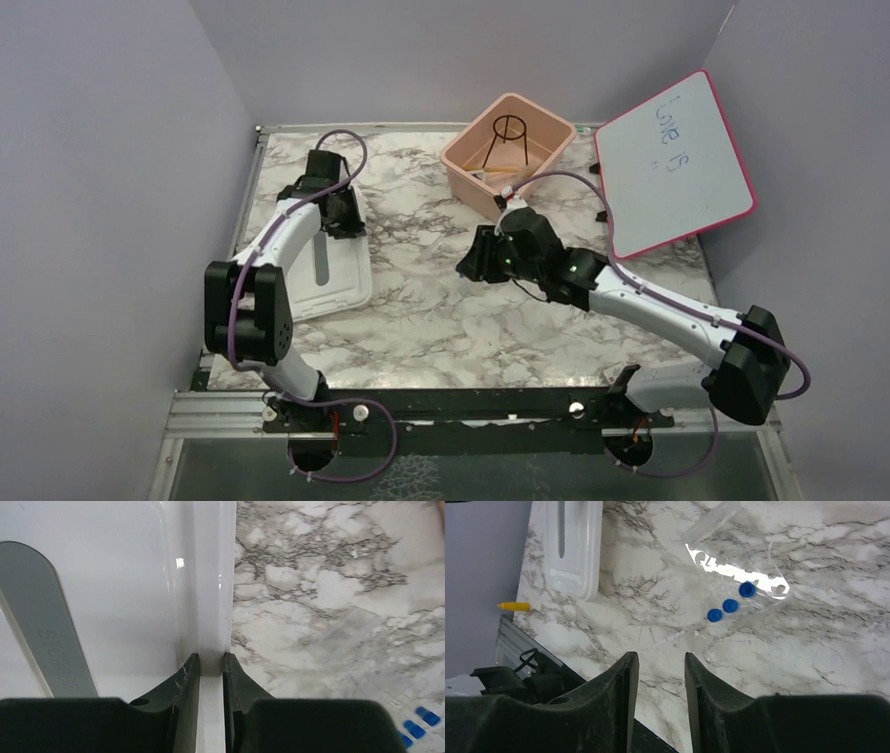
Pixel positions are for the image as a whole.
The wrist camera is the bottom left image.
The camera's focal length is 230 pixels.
Looking at this photo, what's the depth of the white lid at pixel [212, 579]? A rough figure will do. Approximately 14 cm
The spot at pixel [149, 582] — depth? A rough figure will do. Approximately 17 cm
How long would a straight line from the spot at pixel [99, 627] to the white lid at pixel [212, 579] be? A rough figure will do. Approximately 11 cm
Between the spot at pixel [195, 596] and the spot at pixel [329, 607], what's the distance? A rough figure will do. Approximately 17 cm
Has the spot at pixel [415, 691] got more than 30 cm of space between it and the camera? (yes/no) Yes
